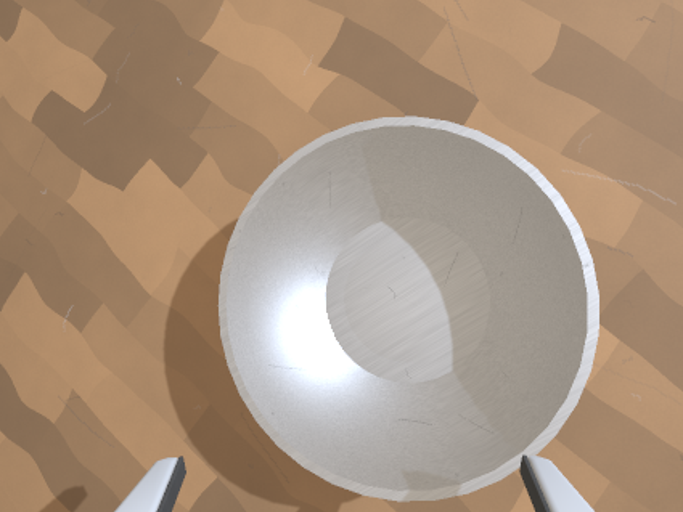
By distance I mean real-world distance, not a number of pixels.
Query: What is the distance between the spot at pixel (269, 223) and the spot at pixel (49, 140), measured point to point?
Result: 0.145 m
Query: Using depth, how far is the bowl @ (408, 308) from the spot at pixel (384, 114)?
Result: 0.080 m
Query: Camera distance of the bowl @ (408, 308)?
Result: 0.183 m
